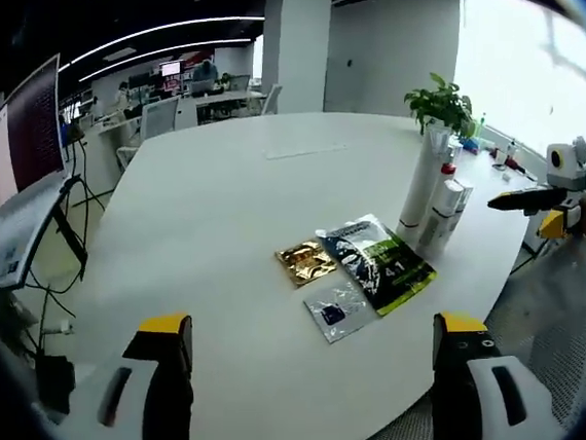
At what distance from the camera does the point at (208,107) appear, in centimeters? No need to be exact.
About 278 cm.

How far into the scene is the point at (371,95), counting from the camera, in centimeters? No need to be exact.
Around 265 cm.

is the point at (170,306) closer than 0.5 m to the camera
Yes.

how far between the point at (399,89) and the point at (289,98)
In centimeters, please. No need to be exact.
Close to 150 cm.

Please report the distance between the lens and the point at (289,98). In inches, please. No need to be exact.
About 104 in from the camera.

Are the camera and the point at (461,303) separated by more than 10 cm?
Yes.

